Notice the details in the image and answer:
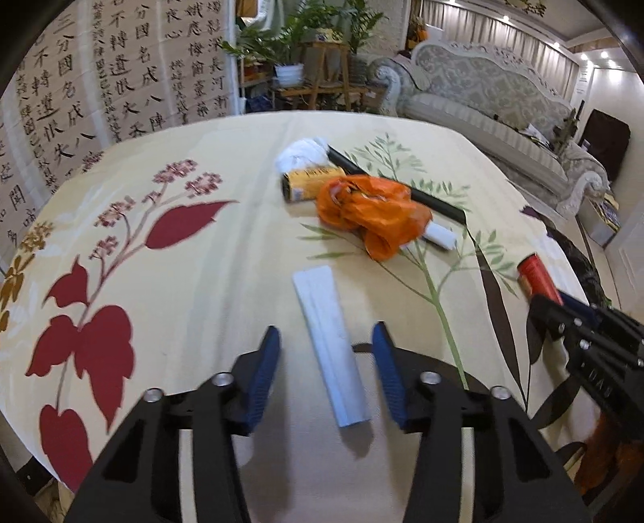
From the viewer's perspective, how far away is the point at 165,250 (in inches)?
6.24

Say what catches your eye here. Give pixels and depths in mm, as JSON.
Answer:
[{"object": "red bottle", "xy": [537, 276], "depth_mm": 135}, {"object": "floral tablecloth", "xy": [161, 290], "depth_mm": 138}, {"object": "long white box", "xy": [330, 346], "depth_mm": 114}, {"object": "small white roll", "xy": [441, 236], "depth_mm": 166}, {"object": "yellow tube", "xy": [312, 183], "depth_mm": 183}, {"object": "orange plastic bag", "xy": [370, 209], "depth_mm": 127}]

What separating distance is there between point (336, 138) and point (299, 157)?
0.125 metres

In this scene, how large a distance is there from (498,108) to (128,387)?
7.882ft

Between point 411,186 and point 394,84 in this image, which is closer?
point 411,186

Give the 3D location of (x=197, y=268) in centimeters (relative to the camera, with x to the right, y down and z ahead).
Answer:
(-8.7, -0.2, 15.1)

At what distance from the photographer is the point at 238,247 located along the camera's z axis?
0.164m

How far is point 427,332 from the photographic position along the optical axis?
13.3 cm

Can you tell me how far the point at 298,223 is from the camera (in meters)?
0.182

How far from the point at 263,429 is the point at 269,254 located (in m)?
0.107

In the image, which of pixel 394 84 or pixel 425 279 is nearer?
pixel 425 279

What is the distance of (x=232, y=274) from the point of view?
15.0 centimetres

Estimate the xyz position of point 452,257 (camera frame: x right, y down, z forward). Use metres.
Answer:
(0.096, -0.010, 0.170)

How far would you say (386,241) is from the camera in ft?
0.472

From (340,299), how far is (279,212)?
89mm

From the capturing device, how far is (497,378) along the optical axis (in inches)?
4.46

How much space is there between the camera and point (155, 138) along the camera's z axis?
0.311 m

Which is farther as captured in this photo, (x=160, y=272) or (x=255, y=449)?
(x=160, y=272)
